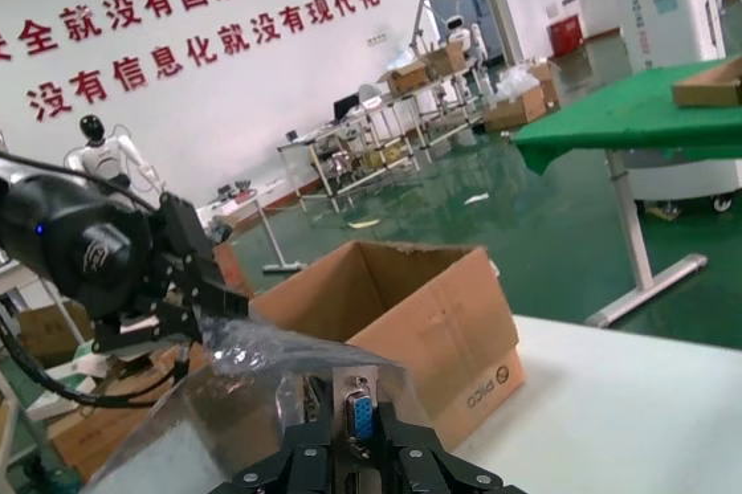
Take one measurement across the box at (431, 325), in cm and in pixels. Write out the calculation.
True span ~ 28.7 cm
Edges: (330, 253), (517, 386)
Span in the image = sqrt((517 - 330)**2 + (386 - 253)**2) = 229 px
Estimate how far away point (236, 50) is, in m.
5.09
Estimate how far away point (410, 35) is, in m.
5.97
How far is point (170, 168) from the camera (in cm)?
490.1
